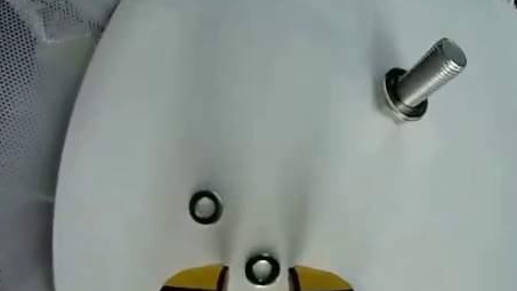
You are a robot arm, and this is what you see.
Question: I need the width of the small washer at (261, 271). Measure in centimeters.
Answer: 1.8 centimeters

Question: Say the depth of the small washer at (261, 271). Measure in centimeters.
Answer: 12.1 centimeters

